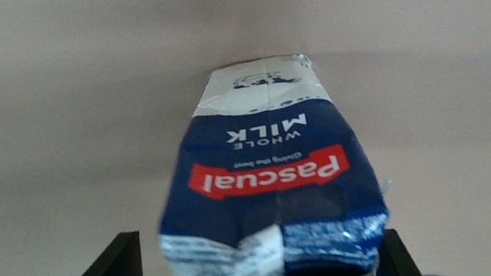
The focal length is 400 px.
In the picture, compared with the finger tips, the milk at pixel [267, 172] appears higher.
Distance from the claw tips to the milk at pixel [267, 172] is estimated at 0.036 m.
